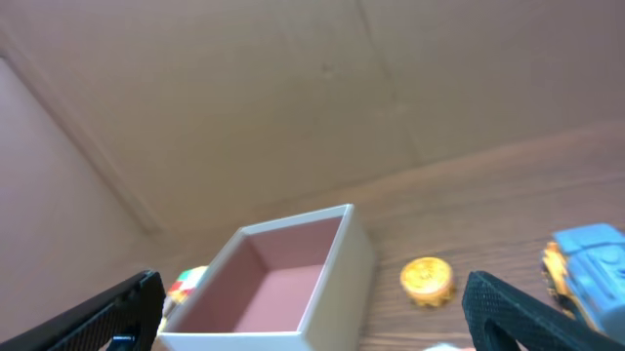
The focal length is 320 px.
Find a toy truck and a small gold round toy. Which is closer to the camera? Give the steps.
Toy truck: at (584, 253), depth: about 23.1 cm
Small gold round toy: at (426, 277), depth: about 33.7 cm
Depths: 23.1 < 33.7
Closer to the camera: toy truck
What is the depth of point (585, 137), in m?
0.47
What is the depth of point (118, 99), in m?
0.80
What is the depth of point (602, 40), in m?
0.44
